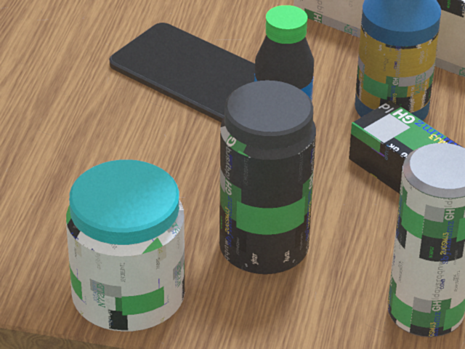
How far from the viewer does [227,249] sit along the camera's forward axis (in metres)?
1.08

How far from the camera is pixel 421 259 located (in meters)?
0.99

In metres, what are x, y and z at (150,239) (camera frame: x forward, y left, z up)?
(0.989, 0.053, -0.042)

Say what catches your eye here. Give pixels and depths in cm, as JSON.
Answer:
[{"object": "can", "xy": [430, 243], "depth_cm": 98.0}]

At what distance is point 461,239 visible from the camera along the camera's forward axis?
3.215 feet

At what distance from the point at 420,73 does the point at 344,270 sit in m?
0.18

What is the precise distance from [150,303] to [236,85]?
0.28 meters

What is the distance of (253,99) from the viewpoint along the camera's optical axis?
102.4 centimetres

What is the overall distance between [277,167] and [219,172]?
0.16 meters

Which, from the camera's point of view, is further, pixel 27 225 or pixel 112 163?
pixel 27 225

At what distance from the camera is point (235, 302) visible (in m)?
1.06

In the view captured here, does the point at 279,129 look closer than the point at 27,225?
Yes

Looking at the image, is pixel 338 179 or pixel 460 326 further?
pixel 338 179

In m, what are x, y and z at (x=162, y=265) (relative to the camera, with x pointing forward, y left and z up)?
(1.006, 0.046, -0.060)

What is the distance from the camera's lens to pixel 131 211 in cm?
99.1

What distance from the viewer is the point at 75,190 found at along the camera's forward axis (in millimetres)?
1005

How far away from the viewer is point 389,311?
3.443 feet

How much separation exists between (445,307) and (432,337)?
2.8 cm
